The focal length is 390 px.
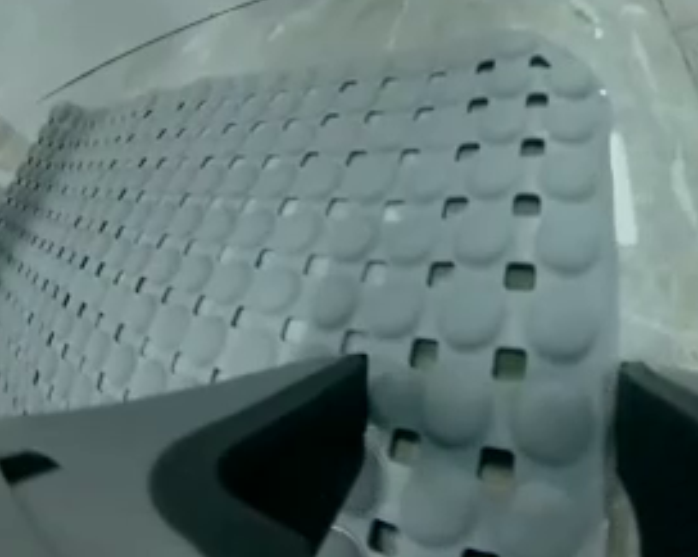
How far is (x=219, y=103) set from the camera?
0.670 feet

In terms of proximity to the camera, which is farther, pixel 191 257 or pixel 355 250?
pixel 191 257

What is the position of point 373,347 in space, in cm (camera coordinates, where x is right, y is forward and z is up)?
(0.7, 12.2, -2.1)

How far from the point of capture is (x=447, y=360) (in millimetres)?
110

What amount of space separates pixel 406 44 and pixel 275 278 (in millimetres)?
175

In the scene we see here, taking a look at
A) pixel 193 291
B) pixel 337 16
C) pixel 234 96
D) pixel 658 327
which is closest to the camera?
pixel 658 327

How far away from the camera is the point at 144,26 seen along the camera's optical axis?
18.52 inches

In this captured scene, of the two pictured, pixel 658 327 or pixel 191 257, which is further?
pixel 191 257

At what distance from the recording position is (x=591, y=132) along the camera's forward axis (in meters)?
0.114

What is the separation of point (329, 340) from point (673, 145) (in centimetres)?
15.2

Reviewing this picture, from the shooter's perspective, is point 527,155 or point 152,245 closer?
point 527,155

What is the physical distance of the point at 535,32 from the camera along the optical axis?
17.1 cm

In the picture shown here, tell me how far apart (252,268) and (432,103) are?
9.1cm

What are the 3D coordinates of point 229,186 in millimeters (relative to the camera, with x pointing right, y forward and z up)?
(-53, 171, 38)

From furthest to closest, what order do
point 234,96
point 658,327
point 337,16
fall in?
point 337,16
point 234,96
point 658,327

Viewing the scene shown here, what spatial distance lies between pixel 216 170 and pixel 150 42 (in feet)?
1.565

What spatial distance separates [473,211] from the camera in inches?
4.54

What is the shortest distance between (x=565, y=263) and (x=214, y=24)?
47.4cm

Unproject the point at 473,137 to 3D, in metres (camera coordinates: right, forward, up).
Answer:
(0.041, 0.122, 0.048)

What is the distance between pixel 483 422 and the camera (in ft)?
0.336

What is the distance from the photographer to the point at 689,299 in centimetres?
9.6

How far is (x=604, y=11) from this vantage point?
15.3 centimetres
